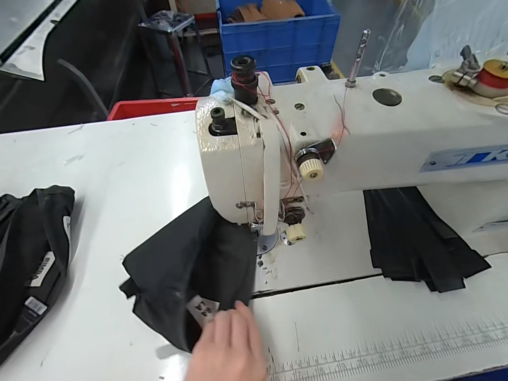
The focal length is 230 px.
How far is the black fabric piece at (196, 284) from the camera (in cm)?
29.7
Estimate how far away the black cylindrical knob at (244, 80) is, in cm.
16.7
